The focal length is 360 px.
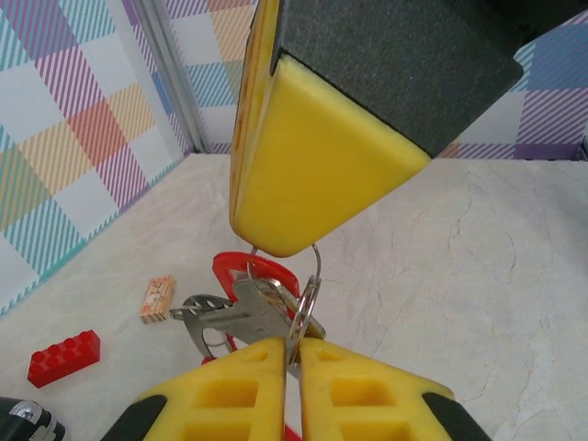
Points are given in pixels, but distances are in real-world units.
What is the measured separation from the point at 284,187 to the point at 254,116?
0.018 metres

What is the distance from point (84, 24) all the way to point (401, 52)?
693 millimetres

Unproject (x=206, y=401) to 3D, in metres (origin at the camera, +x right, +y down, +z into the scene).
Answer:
(-0.016, 0.035, 0.070)

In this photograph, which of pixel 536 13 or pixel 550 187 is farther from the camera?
pixel 550 187

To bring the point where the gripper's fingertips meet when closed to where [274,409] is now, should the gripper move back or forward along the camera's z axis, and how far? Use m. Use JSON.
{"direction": "back", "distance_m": 0.033}

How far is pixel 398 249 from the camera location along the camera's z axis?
1.435 ft

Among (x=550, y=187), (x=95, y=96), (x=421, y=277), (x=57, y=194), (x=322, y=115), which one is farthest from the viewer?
(x=95, y=96)

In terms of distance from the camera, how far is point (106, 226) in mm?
646

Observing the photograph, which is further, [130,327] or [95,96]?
[95,96]

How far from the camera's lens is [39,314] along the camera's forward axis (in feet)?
1.511

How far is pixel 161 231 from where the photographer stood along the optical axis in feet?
1.846

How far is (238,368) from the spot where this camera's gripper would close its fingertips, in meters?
0.023

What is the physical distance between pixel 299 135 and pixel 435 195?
1.606ft

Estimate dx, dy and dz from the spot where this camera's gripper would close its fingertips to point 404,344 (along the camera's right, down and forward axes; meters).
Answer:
(0.108, 0.080, 0.243)

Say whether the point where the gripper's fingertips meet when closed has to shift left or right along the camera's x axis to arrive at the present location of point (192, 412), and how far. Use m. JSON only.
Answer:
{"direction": "left", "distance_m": 0.017}

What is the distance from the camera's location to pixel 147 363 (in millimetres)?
371

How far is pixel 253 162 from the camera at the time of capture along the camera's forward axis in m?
0.071

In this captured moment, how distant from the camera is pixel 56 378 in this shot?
0.373m

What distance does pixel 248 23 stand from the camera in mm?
650

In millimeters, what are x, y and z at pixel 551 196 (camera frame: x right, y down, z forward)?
(340, -33, 462)

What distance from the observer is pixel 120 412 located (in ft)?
1.090

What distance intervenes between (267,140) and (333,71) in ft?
0.056

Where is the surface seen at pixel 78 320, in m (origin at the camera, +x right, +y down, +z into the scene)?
(-0.258, 0.121, 0.440)

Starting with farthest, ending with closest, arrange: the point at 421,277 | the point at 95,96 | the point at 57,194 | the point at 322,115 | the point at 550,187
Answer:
the point at 95,96 > the point at 57,194 > the point at 550,187 > the point at 421,277 > the point at 322,115

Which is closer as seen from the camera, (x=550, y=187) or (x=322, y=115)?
(x=322, y=115)

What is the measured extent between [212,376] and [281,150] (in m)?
0.046

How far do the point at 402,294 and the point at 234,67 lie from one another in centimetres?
55.5
